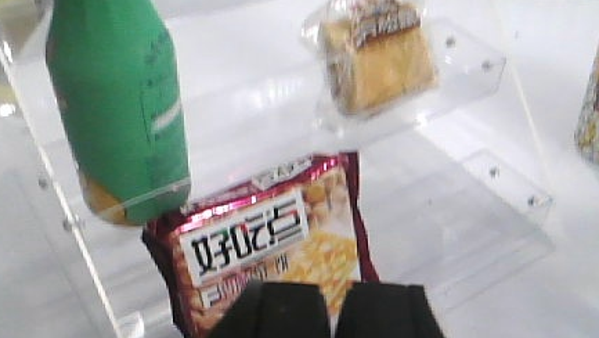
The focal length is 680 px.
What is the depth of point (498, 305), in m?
0.512
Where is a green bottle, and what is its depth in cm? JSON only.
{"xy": [108, 45], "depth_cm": 33.5}
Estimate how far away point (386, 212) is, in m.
0.581
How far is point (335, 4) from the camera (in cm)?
46.5
